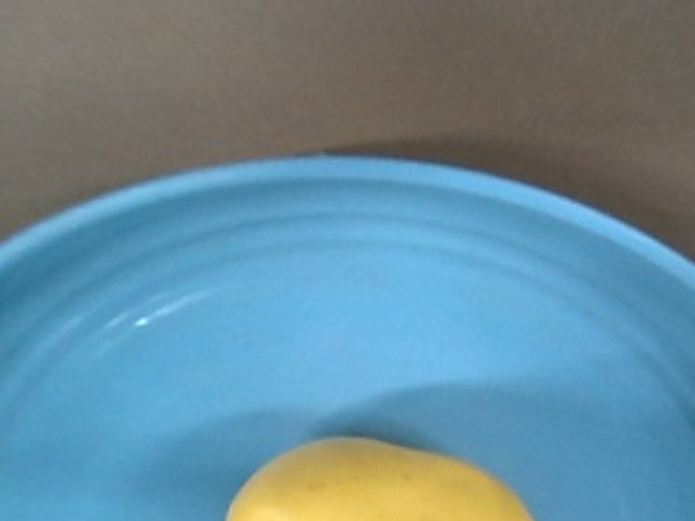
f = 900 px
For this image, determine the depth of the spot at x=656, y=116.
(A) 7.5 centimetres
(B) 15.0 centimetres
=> (B) 15.0 centimetres
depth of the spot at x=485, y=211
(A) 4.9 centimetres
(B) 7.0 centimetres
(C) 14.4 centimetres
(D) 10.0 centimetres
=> (C) 14.4 centimetres
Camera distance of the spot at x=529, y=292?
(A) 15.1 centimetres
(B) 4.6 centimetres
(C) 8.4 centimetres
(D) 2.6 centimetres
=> (A) 15.1 centimetres
